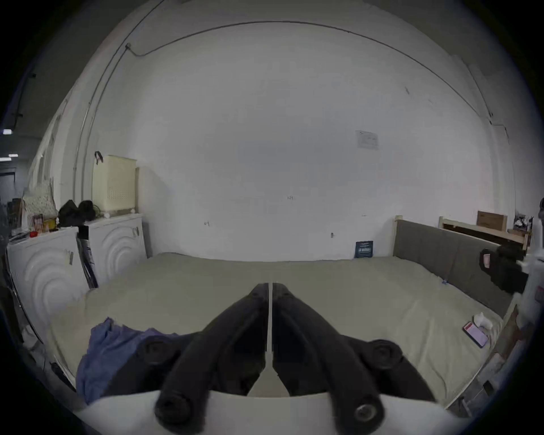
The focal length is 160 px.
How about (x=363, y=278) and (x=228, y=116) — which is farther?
(x=228, y=116)

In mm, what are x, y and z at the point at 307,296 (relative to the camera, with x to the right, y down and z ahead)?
(163, 365, 677)

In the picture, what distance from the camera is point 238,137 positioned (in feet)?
3.63

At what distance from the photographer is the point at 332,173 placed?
112.5 centimetres

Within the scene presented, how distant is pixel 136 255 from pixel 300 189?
1.40m

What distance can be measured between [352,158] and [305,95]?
25.15 inches

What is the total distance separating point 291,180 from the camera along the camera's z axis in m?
1.14

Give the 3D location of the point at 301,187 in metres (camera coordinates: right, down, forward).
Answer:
(0.212, -0.225, 1.142)

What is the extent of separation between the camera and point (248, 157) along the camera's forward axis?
3.689 ft

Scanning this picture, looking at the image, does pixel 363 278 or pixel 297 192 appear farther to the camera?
pixel 297 192

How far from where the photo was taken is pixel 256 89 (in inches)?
41.36

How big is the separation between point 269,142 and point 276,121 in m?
0.19

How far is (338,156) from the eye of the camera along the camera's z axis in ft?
3.63

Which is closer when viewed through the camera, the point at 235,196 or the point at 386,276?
the point at 386,276

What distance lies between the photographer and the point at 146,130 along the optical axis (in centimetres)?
109.5

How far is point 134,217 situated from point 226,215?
77.7 centimetres

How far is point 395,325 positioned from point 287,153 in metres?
1.19

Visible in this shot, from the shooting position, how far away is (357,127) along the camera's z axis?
106.8cm

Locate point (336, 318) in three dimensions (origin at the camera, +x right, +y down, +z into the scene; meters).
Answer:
(0.244, 0.385, 0.509)

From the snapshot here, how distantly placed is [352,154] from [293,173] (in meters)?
0.51

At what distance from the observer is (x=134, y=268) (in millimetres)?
791
